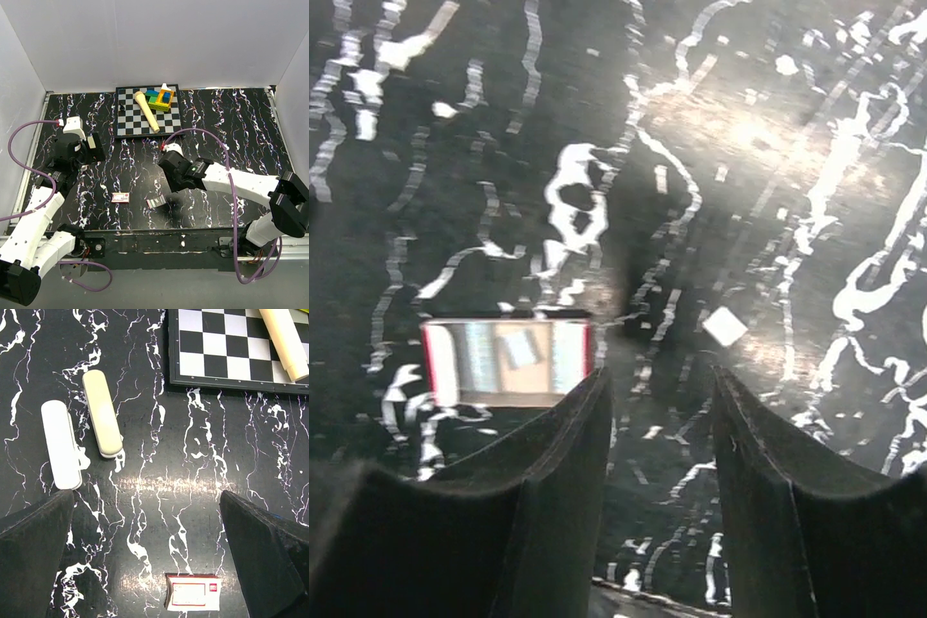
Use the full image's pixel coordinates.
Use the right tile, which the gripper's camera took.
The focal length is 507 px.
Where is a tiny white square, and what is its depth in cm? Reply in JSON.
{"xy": [726, 326], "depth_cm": 22.3}
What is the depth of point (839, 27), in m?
0.191
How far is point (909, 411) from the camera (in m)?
0.233
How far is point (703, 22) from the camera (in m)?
0.191
